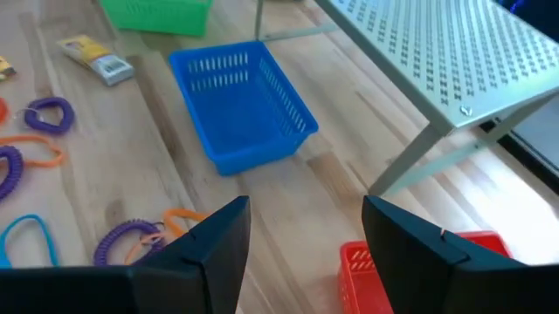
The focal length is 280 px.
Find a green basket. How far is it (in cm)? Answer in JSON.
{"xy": [177, 17], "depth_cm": 40.2}
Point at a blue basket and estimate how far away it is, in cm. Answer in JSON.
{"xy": [255, 123], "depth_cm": 34.7}
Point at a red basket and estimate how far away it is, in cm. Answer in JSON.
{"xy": [365, 282], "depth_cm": 26.1}
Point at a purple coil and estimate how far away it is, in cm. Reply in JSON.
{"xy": [10, 153], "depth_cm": 26.2}
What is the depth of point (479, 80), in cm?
23.8
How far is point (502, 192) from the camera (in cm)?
35.2
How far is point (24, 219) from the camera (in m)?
0.244
